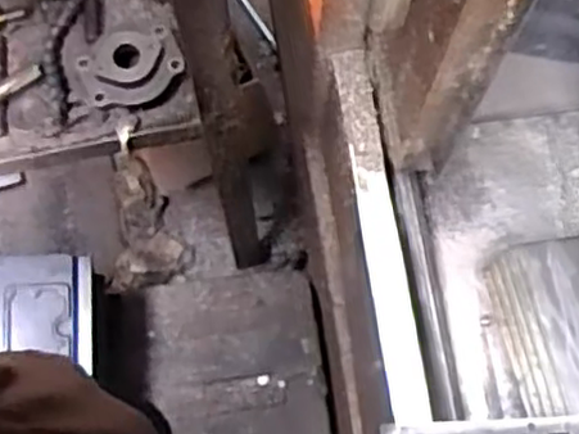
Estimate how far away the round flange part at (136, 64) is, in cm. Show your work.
Opposite edges: (76, 69), (184, 69)
True span ≈ 12.9 cm
Span in pixels = 184 - 76 = 108 px
Focal length ≈ 840 px
Depth = focal length · true span / span in pixels = 840 · 12.9 / 108 = 100.3 cm
